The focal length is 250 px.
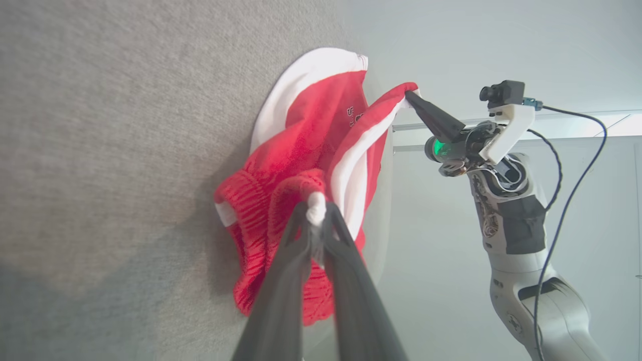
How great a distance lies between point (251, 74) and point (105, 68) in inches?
3.49

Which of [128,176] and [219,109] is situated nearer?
[128,176]

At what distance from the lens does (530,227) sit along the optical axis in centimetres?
35.0

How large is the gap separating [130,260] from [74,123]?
0.180 ft

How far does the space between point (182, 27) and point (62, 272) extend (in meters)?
0.113

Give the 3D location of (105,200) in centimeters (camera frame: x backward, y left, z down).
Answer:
(-8.8, 8.0, 0.3)

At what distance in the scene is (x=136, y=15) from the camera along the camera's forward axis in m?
0.094

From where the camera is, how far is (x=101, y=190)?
87mm

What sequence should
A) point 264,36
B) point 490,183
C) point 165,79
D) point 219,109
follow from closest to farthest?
point 165,79
point 219,109
point 264,36
point 490,183

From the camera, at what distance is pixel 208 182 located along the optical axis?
13.2 centimetres

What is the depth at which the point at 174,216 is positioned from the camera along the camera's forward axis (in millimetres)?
115

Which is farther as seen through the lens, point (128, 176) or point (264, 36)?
point (264, 36)

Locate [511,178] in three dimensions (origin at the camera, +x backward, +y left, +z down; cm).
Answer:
(-34.1, -26.7, -2.0)

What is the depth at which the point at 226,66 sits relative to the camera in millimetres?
141

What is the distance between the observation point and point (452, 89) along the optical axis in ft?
3.045

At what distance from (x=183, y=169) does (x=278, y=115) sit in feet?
0.289

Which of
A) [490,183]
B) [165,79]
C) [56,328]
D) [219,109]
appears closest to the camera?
[56,328]

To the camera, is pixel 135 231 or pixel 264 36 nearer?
pixel 135 231

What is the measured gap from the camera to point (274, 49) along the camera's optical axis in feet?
0.611

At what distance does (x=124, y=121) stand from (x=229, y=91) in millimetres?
64

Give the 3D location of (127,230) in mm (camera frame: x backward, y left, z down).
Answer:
(-96, 77, 15)

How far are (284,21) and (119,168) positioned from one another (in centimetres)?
17.6

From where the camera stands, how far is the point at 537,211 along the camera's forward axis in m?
0.343
